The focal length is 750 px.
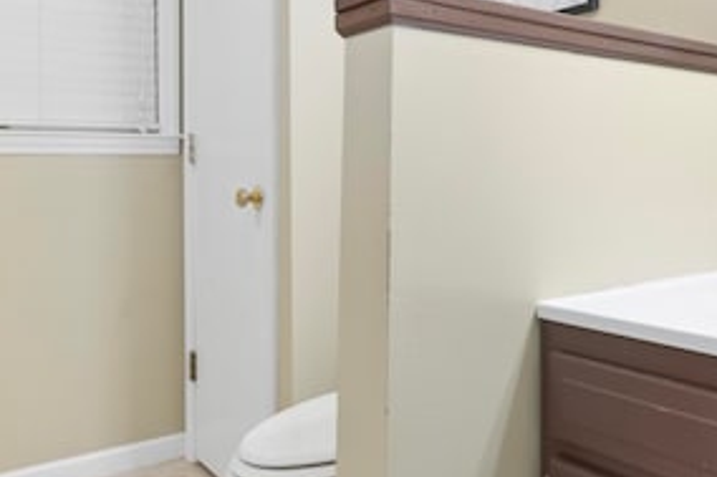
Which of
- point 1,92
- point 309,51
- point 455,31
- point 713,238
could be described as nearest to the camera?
point 455,31

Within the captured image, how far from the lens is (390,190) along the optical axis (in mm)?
1012

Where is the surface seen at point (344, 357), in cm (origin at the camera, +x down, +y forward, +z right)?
(17, 114, -1)

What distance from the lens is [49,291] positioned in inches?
106

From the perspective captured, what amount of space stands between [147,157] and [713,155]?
80.0 inches

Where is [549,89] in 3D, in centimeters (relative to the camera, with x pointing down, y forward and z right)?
(-23, 111, 30)

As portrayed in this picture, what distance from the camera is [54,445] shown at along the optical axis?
274 centimetres

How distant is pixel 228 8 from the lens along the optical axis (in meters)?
2.43

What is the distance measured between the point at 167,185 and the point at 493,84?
1.98m

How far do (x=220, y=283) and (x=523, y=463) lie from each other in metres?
1.59

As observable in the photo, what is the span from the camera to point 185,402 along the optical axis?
114 inches

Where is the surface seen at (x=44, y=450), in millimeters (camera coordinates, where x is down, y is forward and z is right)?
(667, 2727, -962)

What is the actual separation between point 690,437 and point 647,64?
0.65 meters

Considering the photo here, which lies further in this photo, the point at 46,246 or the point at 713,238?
the point at 46,246

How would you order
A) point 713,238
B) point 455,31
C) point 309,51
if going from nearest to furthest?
point 455,31, point 713,238, point 309,51

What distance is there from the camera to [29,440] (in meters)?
2.71

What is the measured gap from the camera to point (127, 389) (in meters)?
2.83

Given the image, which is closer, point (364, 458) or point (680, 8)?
point (364, 458)

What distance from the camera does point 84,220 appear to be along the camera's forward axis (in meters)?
2.73

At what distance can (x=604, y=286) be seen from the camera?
119 centimetres

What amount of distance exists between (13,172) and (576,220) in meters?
2.03

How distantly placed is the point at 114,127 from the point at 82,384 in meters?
0.86

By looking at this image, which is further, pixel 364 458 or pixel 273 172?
pixel 273 172
